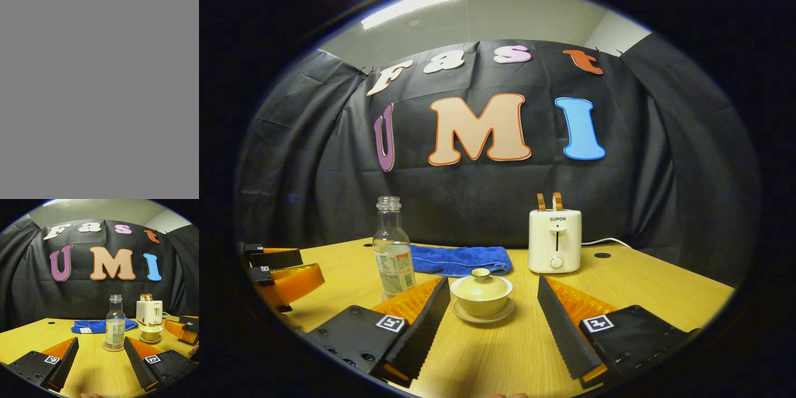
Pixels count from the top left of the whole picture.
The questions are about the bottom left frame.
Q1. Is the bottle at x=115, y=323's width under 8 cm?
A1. Yes.

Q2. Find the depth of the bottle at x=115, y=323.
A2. 0.235 m.

